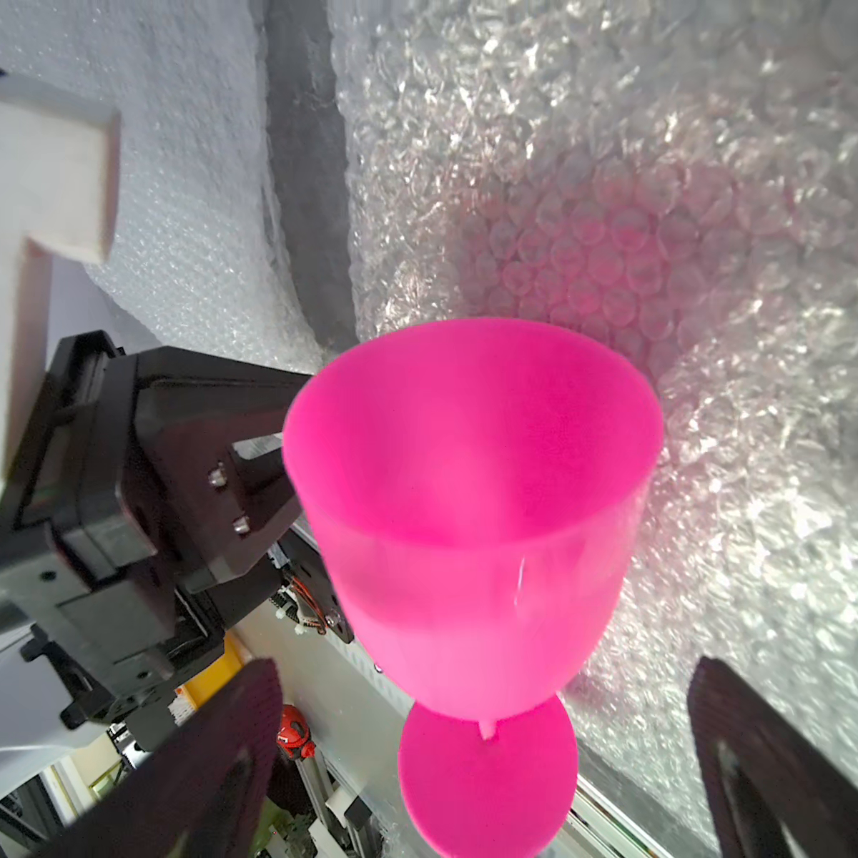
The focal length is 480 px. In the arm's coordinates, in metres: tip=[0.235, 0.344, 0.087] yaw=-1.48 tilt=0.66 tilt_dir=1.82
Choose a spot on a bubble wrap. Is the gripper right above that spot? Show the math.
Bubble wrap: at (836, 204)
Where the gripper would land: (635, 486)
Gap right in the image ≈ 0.026 m
Gap up in the image ≈ 0.077 m
Image right, in the arm's axes = (cos(yaw), sin(yaw)) = (cos(-1.48), sin(-1.48)) = (0.091, -0.996)
Image up, in the arm's axes = (-sin(yaw), cos(yaw)) = (0.996, 0.091)
Move = gap right · image right + gap up · image up = 0.026 · (0.091, -0.996) + 0.077 · (0.996, 0.091) = (0.079, -0.019) m
New position = tip + move = (0.235, 0.344) + (0.079, -0.019) = (0.314, 0.325) m
Length of the move = √(0.079² + (-0.019)²) = 0.081 m
Lined up (within 0.02 m)? 0.081 ≥ 0.02, so no
